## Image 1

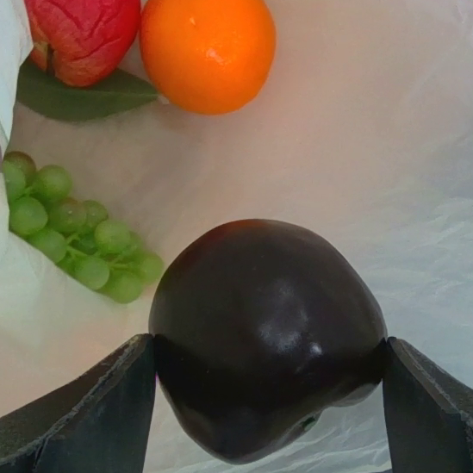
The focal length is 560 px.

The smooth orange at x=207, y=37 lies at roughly 11.3 inches from the camera.
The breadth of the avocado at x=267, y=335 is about 2.3 inches.
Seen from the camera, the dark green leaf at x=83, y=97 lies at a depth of 12.3 inches.
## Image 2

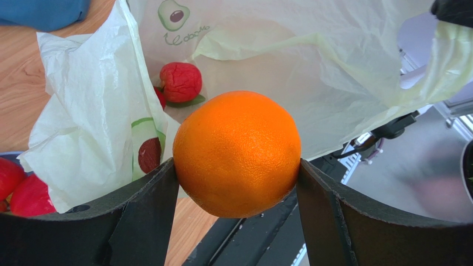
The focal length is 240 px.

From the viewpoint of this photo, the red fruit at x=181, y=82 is 14.5 inches away.
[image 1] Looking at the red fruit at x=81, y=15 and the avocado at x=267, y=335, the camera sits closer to the avocado.
